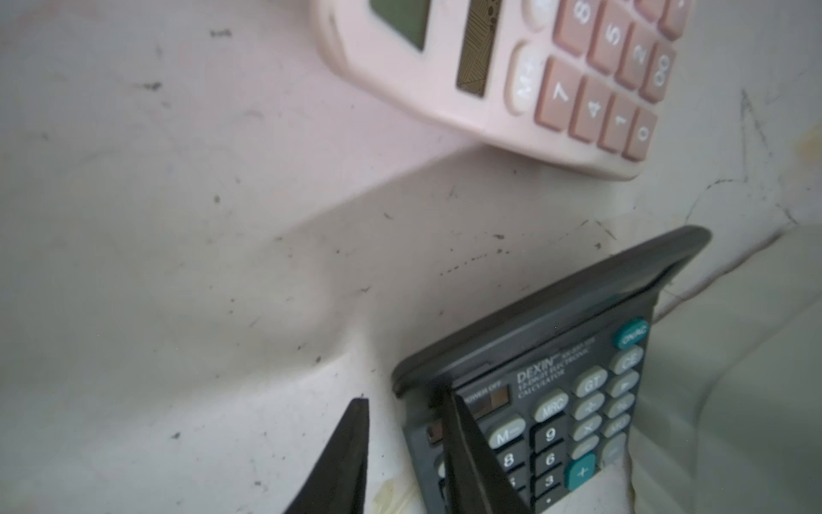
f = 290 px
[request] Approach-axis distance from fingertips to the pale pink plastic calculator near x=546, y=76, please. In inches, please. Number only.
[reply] 1.4
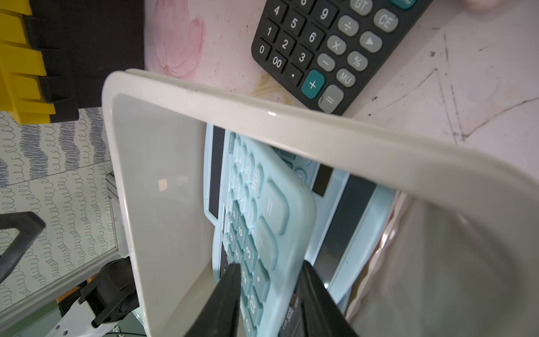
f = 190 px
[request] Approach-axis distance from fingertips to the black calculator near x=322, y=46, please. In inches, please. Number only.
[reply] 5.0
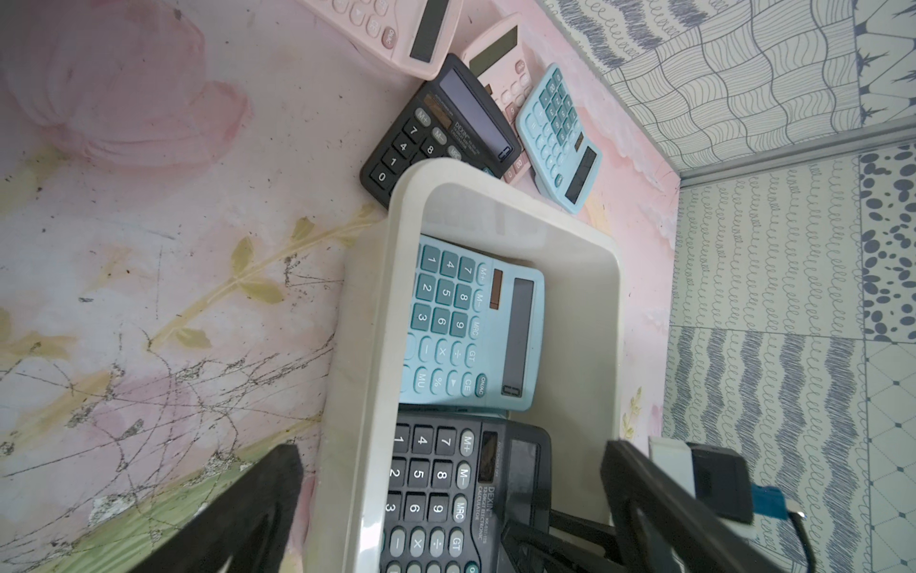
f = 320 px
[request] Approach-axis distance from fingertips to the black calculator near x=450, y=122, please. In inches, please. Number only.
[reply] 11.1
